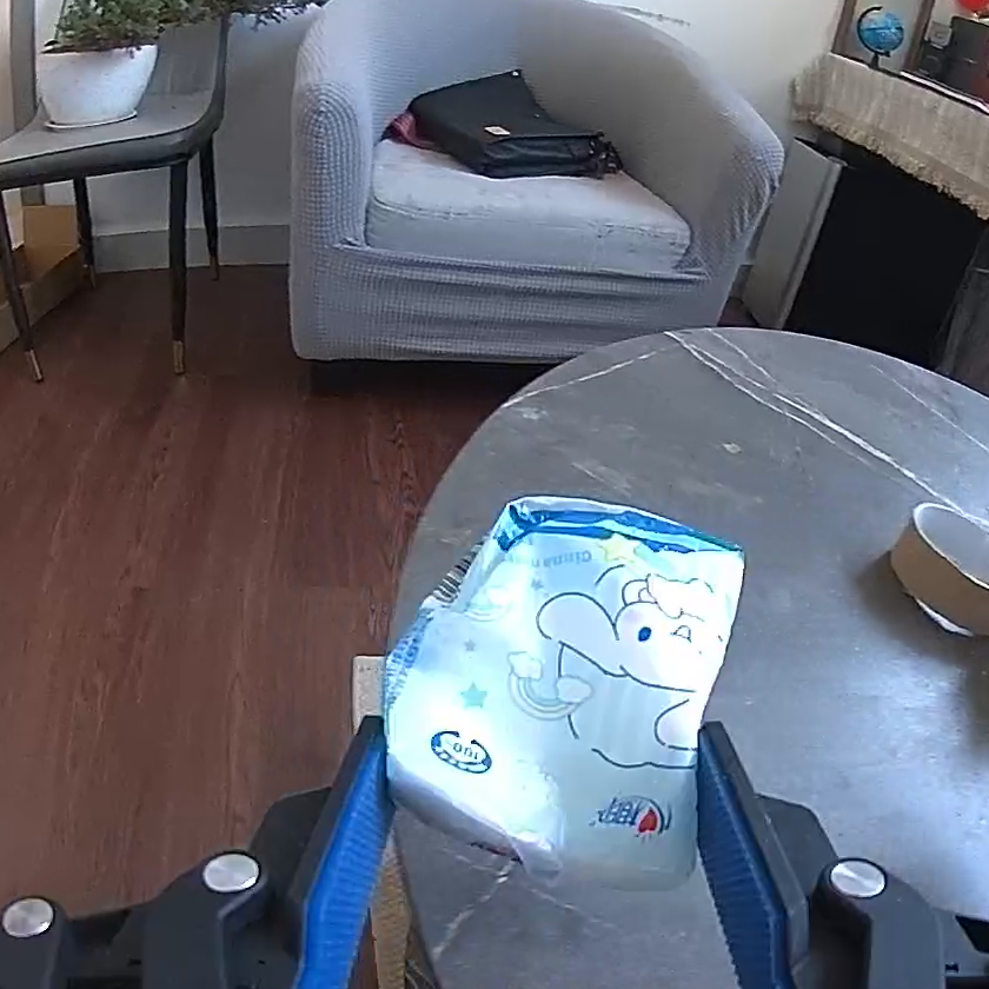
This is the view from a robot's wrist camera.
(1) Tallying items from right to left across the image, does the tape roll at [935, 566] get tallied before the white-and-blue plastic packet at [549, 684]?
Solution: yes
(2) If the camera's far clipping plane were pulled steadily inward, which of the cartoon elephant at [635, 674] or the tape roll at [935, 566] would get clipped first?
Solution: the tape roll
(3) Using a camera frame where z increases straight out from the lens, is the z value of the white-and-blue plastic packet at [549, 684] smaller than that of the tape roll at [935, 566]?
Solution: yes
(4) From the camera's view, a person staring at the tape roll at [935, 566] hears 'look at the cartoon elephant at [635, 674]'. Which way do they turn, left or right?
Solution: left
